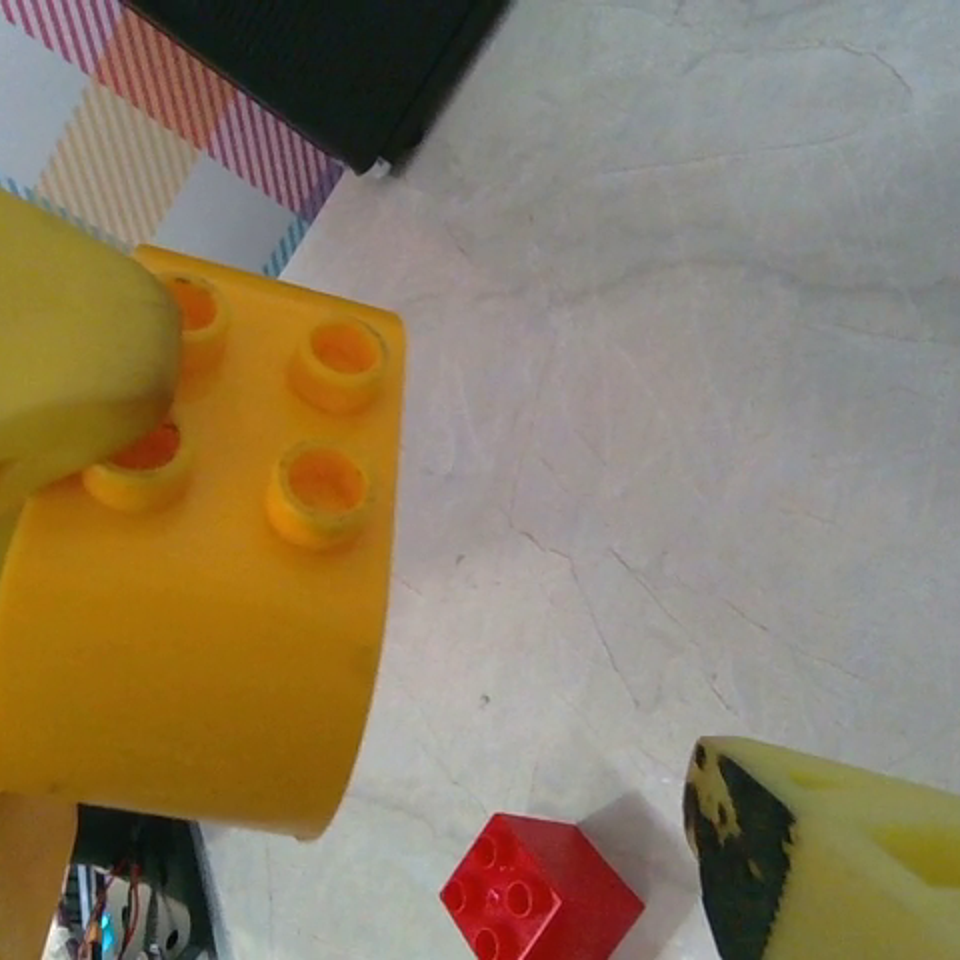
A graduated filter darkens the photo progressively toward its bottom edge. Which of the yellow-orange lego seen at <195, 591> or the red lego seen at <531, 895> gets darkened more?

the red lego

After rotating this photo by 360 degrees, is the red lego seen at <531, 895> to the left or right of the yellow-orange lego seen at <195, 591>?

right

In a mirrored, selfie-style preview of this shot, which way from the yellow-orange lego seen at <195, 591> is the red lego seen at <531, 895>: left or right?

left

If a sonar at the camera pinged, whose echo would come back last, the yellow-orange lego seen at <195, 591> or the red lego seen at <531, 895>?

the red lego

